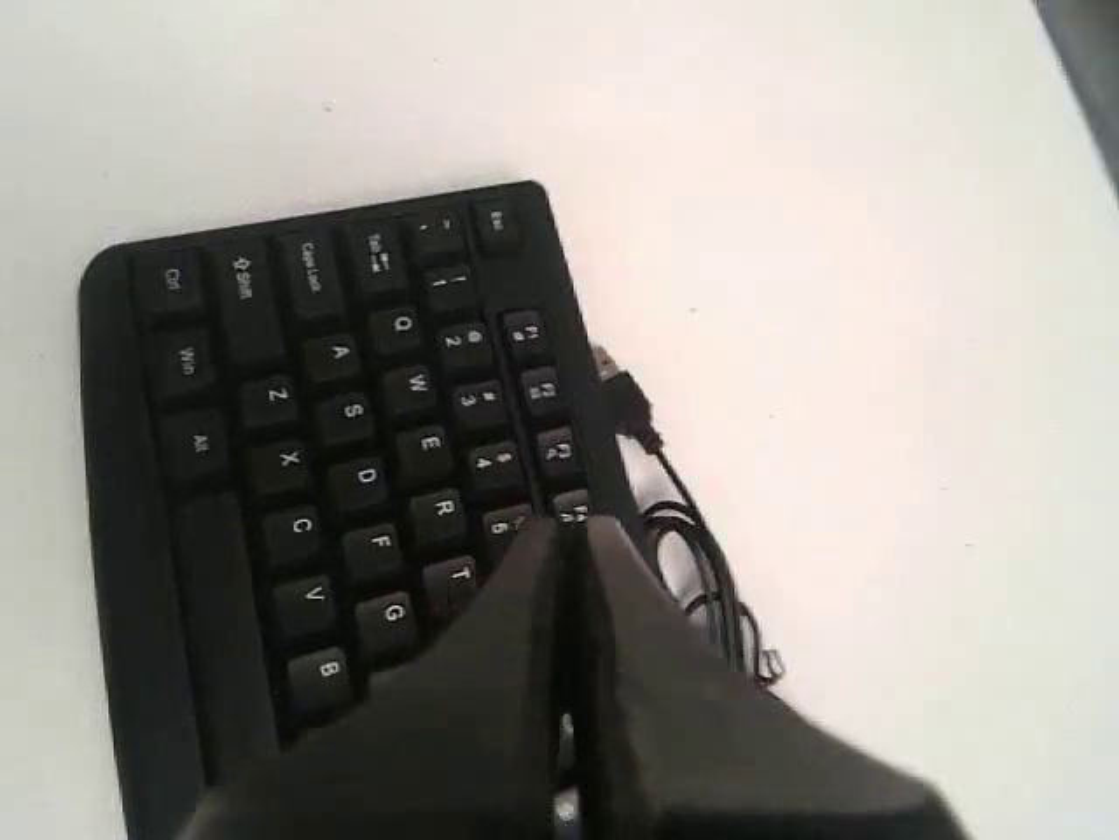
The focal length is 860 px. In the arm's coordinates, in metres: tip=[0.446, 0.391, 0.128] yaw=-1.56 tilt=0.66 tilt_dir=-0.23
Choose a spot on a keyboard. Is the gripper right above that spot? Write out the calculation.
Keyboard: pixel (336, 403)
Spot straight below the gripper: (464, 631)
Offset right in the picture ≈ -0.040 m
Offset up in the picture ≈ 0.060 m
Picture right, in the arm's axes = (cos(yaw), sin(yaw)) = (cos(-1.56), sin(-1.56)) = (0.011, -1.000)
Picture up, in the arm's axes = (-sin(yaw), cos(yaw)) = (1.000, 0.011)
Move = offset right × picture right + offset up × picture up = -0.040 × (0.011, -1.000) + 0.060 × (1.000, 0.011) = (0.060, 0.041) m
Target = tip + move = (0.446, 0.391) + (0.060, 0.041) = (0.506, 0.432) m
Length of the move = √(0.060² + 0.041²) = 0.073 m
Lined up (within 0.02 m)? 0.073 ≥ 0.02, so no
